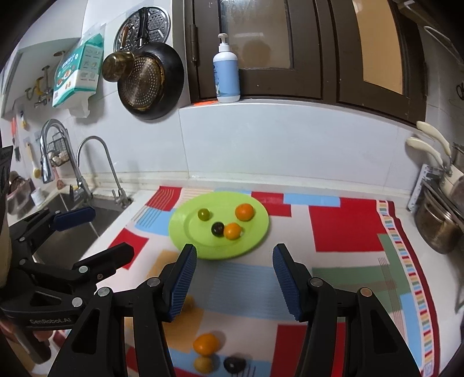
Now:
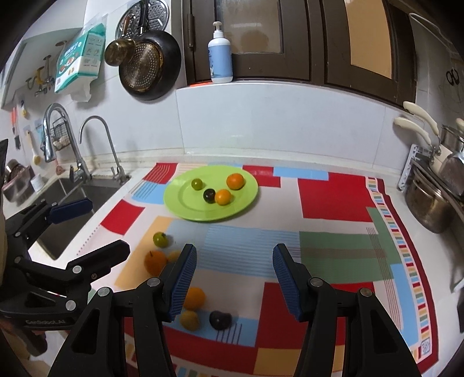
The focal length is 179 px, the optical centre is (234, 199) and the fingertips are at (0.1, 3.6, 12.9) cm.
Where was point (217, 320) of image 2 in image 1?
[232, 365]
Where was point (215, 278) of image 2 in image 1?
[227, 322]
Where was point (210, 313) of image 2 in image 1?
[224, 359]
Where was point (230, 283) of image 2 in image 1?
[243, 326]
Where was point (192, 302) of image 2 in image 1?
[206, 348]
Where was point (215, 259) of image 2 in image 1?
[227, 301]
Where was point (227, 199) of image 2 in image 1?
[236, 234]
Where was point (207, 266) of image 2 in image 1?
[218, 309]
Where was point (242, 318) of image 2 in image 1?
[256, 361]
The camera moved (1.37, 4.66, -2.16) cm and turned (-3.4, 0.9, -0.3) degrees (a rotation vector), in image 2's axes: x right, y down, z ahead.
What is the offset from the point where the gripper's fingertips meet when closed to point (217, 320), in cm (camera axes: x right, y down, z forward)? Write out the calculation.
Same point in image 1: (232, 365)
Lens distortion: too large to triangulate
Estimated depth: about 17.5 cm
Right of the camera: about -2.0 cm
Down from the camera: about 14.2 cm
From the fingertips = (right, down, depth) - fingertips = (-2.0, 14.2, 17.5) - (0.1, 3.6, 12.9) = (-2.1, 10.6, 4.6) cm
Would closing now pinch that exact spot? no
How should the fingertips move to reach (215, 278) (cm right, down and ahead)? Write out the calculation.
Same point in image 1: (227, 322)
Lens distortion: too large to triangulate
Estimated depth: about 24.6 cm
Right of the camera: about -2.8 cm
Down from the camera: about 11.8 cm
From the fingertips = (right, down, depth) - fingertips = (-2.8, 11.8, 24.6) - (0.1, 3.6, 12.9) = (-2.9, 8.2, 11.7) cm
Would closing now pinch that exact spot? no
